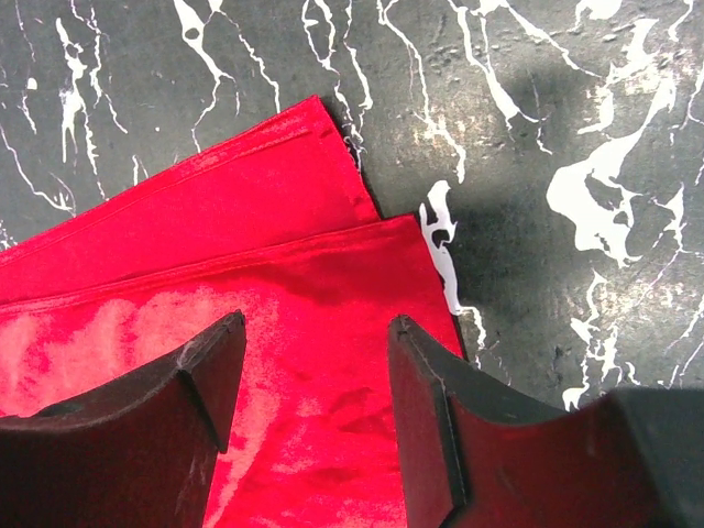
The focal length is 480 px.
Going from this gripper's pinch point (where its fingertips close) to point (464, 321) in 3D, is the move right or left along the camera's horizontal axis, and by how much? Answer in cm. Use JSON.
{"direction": "right", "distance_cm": 5.7}

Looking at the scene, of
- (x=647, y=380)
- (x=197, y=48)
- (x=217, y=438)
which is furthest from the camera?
(x=197, y=48)

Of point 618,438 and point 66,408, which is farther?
point 66,408

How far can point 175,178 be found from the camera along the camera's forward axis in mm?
213

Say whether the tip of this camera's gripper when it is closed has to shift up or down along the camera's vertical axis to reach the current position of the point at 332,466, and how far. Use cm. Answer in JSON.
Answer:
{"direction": "down", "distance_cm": 7.5}

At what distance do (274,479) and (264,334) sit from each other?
0.252 feet

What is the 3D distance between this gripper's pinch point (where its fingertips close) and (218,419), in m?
0.045

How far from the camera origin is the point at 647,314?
16.6 cm

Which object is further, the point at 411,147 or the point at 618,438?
the point at 411,147

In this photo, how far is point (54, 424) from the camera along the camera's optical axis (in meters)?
0.062

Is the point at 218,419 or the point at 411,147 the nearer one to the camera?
the point at 218,419

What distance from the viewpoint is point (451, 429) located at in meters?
0.071

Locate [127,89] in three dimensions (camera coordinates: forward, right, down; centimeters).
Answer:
(21.0, -10.1, -7.8)

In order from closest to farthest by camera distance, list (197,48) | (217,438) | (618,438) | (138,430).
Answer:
(618,438)
(138,430)
(217,438)
(197,48)

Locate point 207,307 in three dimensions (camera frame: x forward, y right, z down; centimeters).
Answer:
(22.2, -6.8, 2.0)

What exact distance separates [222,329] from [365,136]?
94 millimetres

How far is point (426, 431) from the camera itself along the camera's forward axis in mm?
86

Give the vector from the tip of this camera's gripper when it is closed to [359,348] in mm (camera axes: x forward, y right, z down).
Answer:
(54, 15, 17)

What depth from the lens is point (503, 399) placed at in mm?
80

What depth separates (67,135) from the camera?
0.228 metres

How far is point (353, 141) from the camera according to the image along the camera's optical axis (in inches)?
7.23

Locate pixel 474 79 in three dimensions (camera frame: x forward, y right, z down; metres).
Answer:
(0.164, 0.042, -0.063)

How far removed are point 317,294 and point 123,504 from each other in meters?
0.141

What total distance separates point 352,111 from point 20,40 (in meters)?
0.172

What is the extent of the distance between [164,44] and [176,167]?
5.1 centimetres

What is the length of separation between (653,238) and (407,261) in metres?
0.083

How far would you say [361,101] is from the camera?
178mm
